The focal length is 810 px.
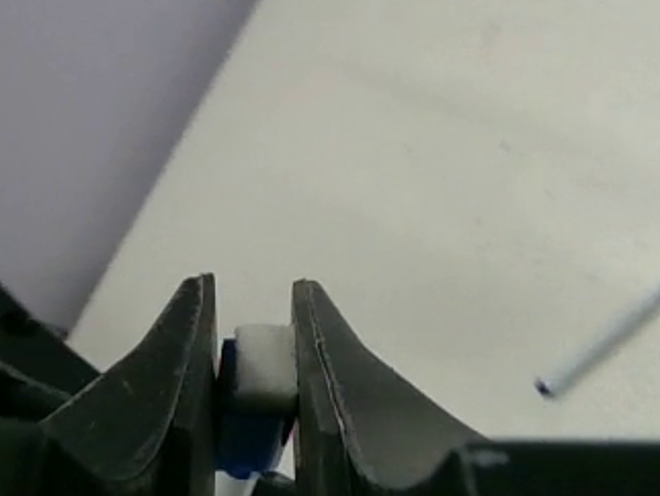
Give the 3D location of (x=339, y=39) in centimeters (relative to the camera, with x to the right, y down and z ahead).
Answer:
(0.7, -16.9, 64.5)

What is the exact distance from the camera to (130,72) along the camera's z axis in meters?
0.753

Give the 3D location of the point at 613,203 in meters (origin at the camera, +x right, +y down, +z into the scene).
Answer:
(0.146, -0.024, 0.429)

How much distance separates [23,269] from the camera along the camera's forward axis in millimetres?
776

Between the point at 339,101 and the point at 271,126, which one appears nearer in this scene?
the point at 339,101

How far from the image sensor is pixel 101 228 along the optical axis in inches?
31.65

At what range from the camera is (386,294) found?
0.516 m

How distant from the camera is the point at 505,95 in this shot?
1.652 feet

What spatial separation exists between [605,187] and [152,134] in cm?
48.7

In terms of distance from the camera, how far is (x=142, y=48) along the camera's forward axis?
2.461 ft

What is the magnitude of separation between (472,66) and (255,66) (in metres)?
0.251

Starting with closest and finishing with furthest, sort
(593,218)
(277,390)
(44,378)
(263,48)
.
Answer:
1. (277,390)
2. (44,378)
3. (593,218)
4. (263,48)

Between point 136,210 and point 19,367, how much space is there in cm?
64.7

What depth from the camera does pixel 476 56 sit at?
0.532 meters

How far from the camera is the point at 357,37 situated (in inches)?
24.69

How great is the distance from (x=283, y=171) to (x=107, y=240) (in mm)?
265

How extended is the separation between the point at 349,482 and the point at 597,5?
47.0cm

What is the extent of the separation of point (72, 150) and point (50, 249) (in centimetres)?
10.3

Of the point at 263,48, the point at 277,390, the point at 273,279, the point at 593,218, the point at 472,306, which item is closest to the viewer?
the point at 277,390

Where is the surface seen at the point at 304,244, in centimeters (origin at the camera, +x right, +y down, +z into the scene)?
(-1.9, -0.3, 58.7)

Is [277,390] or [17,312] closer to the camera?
[277,390]

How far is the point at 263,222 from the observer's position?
0.631m

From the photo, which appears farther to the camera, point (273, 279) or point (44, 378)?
point (273, 279)
